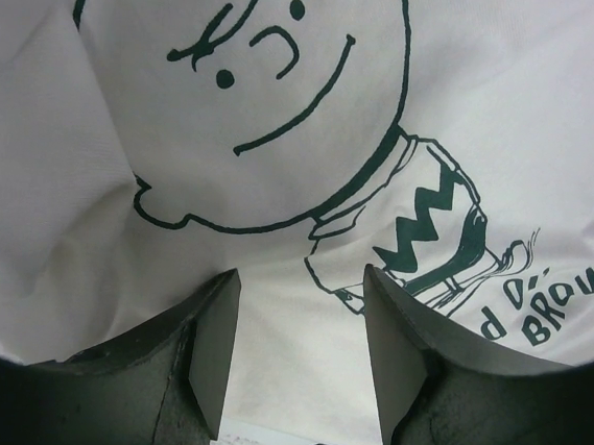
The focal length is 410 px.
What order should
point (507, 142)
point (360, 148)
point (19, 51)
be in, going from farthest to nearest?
point (507, 142), point (360, 148), point (19, 51)

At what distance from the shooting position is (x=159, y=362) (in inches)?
2.81

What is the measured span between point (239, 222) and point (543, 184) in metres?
0.159

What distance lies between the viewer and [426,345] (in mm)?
78

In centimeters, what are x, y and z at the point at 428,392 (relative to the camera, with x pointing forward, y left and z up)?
(7.0, -2.3, -2.9)

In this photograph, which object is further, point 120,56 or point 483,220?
point 483,220

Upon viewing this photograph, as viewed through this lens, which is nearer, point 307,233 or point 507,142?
point 307,233

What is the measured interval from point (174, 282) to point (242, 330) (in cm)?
3.9

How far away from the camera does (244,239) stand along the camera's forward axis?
150 millimetres

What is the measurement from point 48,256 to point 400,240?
0.442 feet

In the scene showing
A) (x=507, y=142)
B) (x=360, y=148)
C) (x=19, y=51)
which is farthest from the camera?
(x=507, y=142)

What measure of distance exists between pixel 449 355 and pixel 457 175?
0.403 ft

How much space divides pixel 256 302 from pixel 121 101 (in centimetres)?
9.0

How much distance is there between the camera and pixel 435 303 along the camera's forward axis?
0.704 ft

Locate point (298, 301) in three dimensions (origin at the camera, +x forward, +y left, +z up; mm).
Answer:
(175, 0, -34)

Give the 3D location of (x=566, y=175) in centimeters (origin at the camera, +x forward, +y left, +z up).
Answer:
(20.9, -14.0, 2.4)

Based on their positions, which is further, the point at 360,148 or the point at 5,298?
the point at 360,148

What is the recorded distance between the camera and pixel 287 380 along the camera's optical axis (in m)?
0.197

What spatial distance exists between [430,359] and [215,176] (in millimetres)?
90

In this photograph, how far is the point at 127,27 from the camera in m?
0.106

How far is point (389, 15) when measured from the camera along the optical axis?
13.2 cm

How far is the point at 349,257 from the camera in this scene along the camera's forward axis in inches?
6.89

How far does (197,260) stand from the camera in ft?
0.481
